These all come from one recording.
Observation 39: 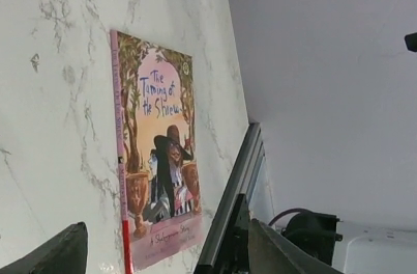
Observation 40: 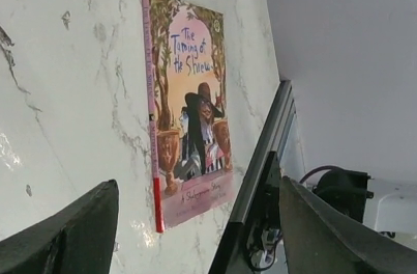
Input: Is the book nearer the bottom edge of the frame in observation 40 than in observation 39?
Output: no
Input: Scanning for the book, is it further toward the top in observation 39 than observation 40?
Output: no
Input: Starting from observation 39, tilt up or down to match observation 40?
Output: down
